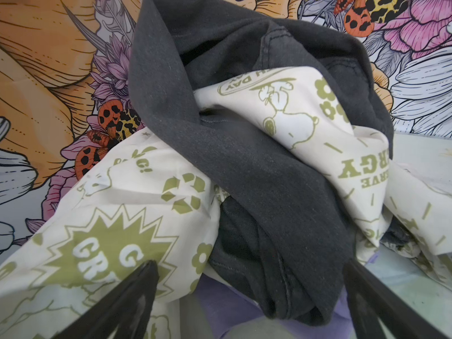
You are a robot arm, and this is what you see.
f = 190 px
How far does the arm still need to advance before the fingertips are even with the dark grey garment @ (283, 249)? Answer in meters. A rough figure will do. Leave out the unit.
0.03

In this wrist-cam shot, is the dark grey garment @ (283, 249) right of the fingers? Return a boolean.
True

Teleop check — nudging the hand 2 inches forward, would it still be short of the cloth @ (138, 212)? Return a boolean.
False

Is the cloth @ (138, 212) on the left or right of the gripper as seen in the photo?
left

